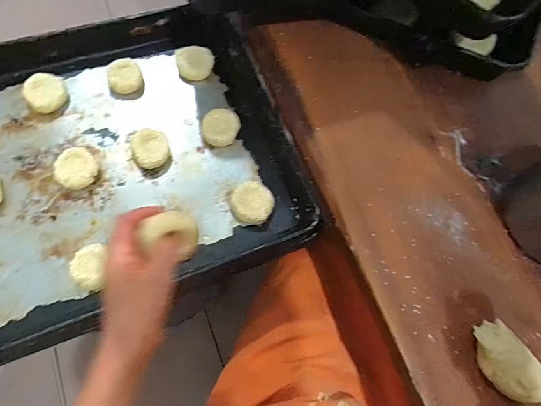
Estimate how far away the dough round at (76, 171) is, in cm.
49.0
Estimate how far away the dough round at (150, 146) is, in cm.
51.1
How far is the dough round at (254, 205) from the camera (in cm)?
49.7
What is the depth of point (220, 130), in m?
0.535
